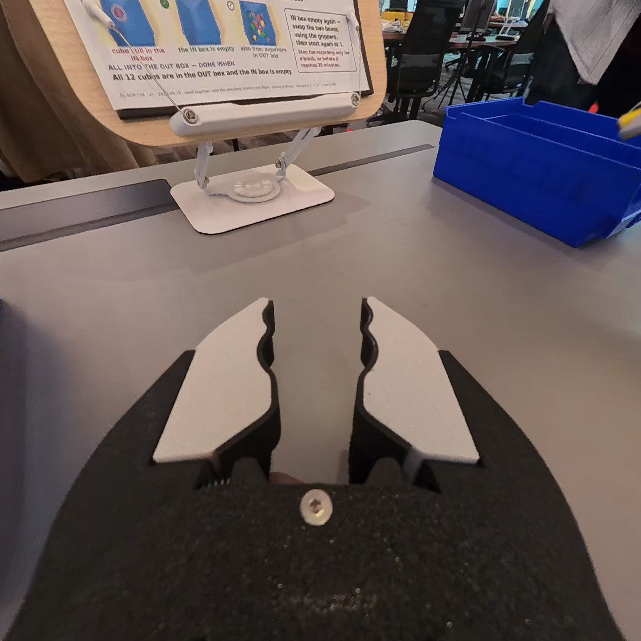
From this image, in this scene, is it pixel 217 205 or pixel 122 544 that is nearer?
pixel 122 544

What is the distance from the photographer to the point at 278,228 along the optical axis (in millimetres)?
373

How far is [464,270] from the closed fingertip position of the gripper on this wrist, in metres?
0.259

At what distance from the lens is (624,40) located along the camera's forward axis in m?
0.749

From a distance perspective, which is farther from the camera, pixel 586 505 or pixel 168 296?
pixel 168 296

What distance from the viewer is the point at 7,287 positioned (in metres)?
0.281

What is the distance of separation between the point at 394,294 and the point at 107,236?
36.8 cm

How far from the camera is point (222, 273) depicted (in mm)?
308

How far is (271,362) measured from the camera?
10.8 cm

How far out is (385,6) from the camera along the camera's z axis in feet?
14.503

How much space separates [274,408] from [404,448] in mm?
34

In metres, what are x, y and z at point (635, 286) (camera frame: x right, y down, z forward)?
(0.373, -0.040, 0.319)

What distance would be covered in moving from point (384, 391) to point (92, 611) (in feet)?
0.220

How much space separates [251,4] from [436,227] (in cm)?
31.6

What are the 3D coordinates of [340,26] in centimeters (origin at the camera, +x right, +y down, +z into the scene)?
(2.2, -33.2, 30.4)

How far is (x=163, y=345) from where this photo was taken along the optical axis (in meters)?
0.242

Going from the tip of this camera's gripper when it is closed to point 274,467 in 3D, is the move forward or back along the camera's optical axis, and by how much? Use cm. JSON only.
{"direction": "forward", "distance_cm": 3.9}

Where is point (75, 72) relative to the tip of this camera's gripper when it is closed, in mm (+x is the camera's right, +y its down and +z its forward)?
(-193, -187, 70)

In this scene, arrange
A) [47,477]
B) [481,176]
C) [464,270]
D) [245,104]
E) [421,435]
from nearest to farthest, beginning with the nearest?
[421,435] < [47,477] < [245,104] < [464,270] < [481,176]

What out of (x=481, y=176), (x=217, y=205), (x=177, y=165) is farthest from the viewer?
(x=177, y=165)

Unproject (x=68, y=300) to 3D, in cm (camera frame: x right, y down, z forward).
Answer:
(-25.5, -2.0, 27.3)

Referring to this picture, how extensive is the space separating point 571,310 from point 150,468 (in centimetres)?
38.6

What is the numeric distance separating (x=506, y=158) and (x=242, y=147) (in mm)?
2782

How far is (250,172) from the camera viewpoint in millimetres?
475

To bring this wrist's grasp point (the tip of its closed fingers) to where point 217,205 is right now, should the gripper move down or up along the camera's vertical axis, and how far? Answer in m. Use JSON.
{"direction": "up", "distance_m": 0.162}

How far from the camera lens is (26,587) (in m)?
0.141

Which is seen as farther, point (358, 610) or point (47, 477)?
point (47, 477)
